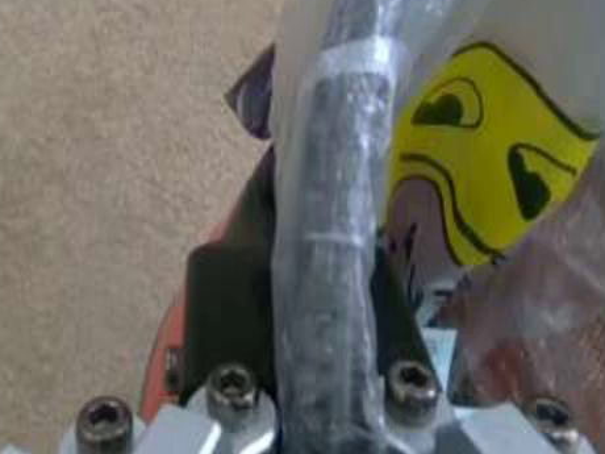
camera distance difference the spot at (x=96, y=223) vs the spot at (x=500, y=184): 9 inches.
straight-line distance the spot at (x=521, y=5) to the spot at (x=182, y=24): 15 inches.
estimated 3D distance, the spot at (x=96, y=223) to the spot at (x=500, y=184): 12 inches.
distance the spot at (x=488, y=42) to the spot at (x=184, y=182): 12 inches.
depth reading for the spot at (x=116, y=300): 16 inches.
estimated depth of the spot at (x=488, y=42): 7 inches.
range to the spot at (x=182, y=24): 20 inches.
